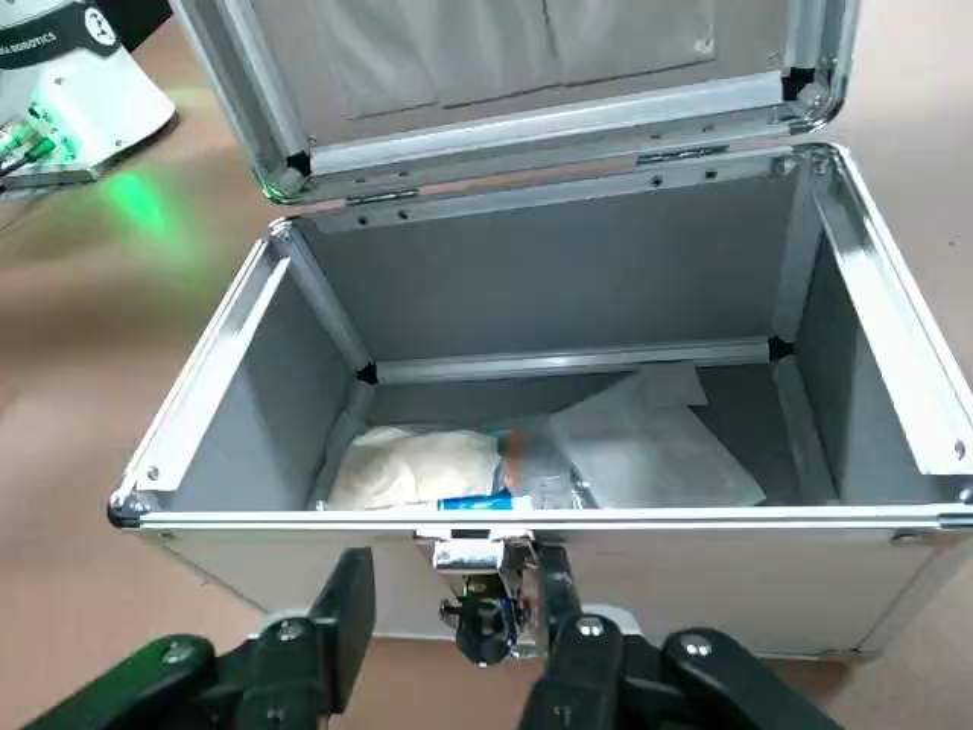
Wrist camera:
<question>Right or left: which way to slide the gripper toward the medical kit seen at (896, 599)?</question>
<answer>Right</answer>
